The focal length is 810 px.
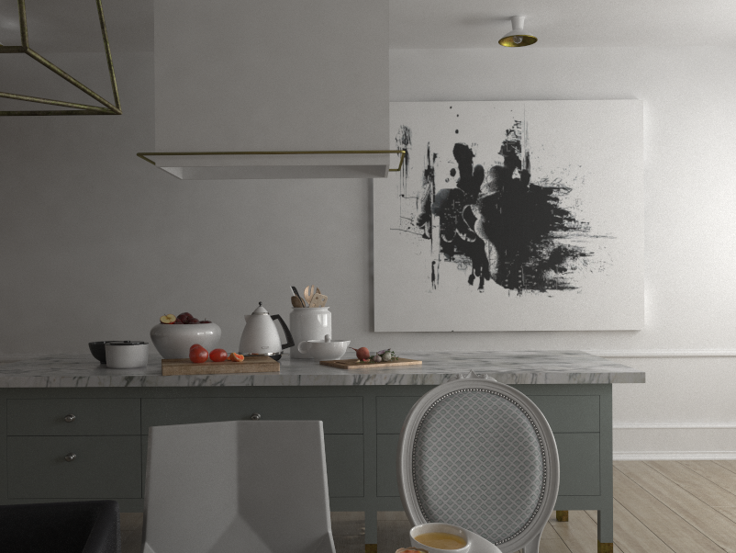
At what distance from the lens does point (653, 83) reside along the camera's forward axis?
15.5ft

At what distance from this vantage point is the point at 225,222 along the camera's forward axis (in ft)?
15.5

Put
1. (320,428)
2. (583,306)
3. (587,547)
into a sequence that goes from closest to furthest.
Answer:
(320,428) < (587,547) < (583,306)

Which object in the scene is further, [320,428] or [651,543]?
[651,543]

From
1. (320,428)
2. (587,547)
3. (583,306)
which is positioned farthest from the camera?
(583,306)

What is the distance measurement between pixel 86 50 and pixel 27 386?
102 inches

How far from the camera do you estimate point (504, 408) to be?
71.7 inches

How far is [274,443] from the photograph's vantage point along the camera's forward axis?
174 centimetres

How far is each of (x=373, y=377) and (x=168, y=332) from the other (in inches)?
32.9

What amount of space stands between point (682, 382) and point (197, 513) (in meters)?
3.71

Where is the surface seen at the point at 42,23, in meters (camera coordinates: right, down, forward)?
(-1.67, -1.30, 4.19)

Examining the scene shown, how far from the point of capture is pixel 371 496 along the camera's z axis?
9.33ft

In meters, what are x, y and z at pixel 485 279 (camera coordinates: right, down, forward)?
(0.68, 0.02, 4.67)

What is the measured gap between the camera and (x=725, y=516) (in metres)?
3.55

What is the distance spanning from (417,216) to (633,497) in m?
1.88

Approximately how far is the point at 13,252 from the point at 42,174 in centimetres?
48

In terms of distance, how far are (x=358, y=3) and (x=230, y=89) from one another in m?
0.59

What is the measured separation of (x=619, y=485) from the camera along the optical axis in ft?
13.4

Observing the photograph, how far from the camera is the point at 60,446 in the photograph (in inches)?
112

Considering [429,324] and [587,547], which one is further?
[429,324]

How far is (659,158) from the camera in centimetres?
471

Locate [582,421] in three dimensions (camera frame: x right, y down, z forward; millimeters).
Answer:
(748, 505, 2842)

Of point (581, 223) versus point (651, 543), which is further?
point (581, 223)
